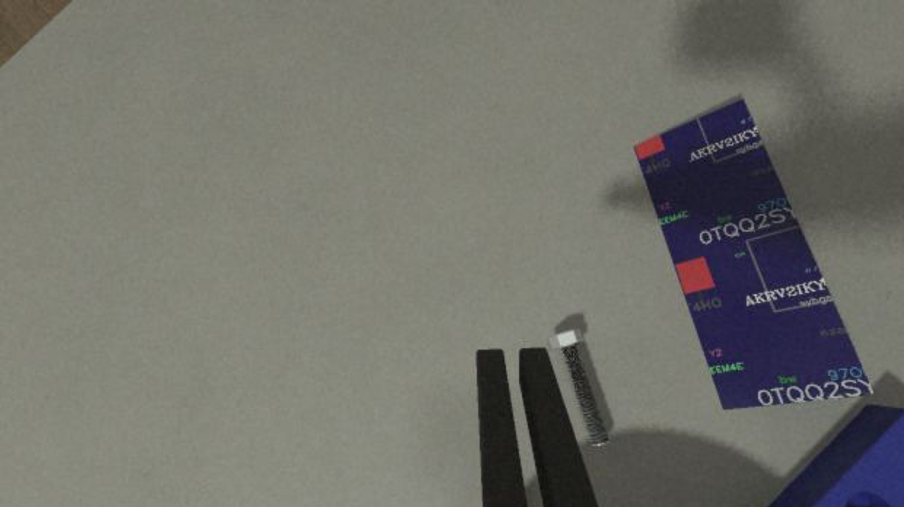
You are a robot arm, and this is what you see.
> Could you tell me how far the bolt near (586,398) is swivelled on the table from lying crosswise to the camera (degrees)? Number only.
75
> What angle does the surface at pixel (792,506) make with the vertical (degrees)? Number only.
0
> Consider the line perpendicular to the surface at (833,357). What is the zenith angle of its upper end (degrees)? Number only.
24
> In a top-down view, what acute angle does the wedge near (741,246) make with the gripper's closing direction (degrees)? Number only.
81
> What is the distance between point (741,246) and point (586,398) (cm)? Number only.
11.5
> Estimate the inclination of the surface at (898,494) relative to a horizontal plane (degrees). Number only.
0
